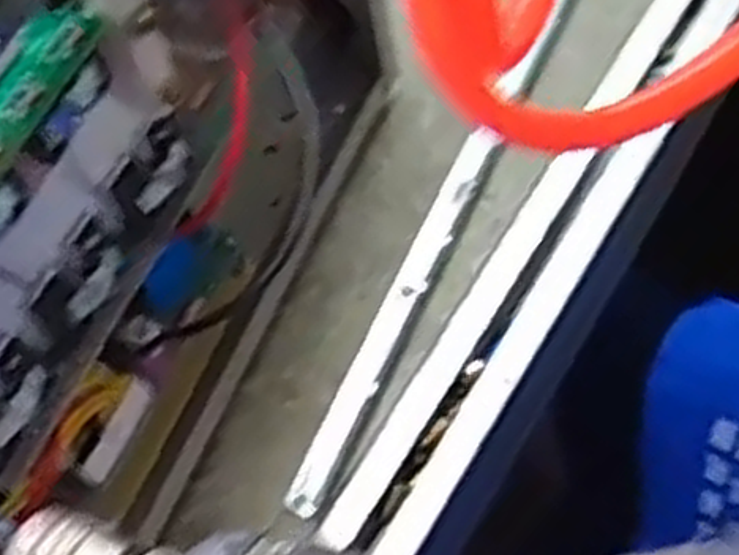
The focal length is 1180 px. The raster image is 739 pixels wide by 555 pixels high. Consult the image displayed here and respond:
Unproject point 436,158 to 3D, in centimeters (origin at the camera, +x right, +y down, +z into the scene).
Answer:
(3.1, -5.4, 53.8)

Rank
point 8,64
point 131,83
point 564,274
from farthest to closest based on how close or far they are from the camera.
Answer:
point 564,274 → point 131,83 → point 8,64

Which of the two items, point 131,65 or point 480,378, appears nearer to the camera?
point 131,65

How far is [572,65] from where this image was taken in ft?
1.851

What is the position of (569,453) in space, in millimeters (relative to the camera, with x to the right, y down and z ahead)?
(106, 93, 622)

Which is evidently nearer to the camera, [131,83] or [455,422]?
[131,83]

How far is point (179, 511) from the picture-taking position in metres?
0.476

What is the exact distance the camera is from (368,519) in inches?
18.21

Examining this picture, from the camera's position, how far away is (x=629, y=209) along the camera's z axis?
19.68 inches

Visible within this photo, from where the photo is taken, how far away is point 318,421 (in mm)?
485

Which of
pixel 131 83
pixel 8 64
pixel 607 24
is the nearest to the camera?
pixel 8 64

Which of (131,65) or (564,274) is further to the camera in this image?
(564,274)

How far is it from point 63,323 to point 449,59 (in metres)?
0.243

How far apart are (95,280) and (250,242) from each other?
4.84 inches

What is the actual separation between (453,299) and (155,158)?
0.147 metres

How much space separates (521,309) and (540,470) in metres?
0.167

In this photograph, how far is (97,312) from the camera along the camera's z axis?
15.88 inches

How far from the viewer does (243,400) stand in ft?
1.630

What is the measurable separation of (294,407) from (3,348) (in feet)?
0.480

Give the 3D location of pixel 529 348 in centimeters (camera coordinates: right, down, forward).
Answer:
(6.7, 3.0, 48.9)

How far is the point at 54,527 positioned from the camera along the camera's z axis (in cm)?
22.7

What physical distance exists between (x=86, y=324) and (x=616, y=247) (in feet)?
0.738

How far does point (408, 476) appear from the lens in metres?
0.477
